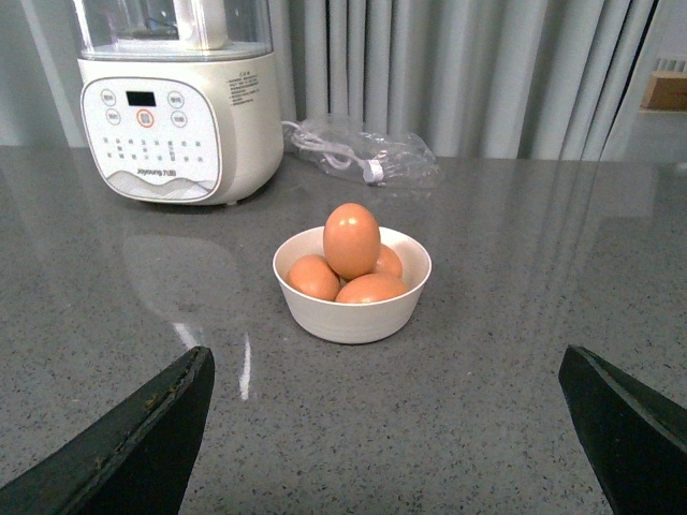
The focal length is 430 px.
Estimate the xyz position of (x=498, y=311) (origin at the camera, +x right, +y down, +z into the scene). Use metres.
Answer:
(0.126, 0.040, 0.348)

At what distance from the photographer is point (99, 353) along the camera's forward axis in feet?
0.987

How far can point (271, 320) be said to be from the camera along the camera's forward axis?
0.335 metres

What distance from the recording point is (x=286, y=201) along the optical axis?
0.538 metres

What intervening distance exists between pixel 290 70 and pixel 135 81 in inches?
11.72

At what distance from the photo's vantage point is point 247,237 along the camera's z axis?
0.453 metres

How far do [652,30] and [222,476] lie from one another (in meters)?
0.758

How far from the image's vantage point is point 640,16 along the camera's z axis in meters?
0.581

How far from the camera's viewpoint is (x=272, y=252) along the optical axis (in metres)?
0.427

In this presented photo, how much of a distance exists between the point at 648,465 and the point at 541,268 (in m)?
0.359

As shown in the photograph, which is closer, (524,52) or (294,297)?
(294,297)

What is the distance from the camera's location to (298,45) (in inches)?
25.69

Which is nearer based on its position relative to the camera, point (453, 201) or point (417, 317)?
point (417, 317)

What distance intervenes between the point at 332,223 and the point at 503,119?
0.506m

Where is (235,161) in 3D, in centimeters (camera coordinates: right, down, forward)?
(-12.1, -11.2, 47.3)

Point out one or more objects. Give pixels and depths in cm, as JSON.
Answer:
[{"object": "white bowl", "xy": [353, 315], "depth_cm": 28.2}, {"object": "white appliance", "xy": [177, 129], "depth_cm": 43.9}, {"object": "egg", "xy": [353, 241], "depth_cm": 30.5}]

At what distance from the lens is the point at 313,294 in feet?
1.004

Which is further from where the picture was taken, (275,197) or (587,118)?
(587,118)
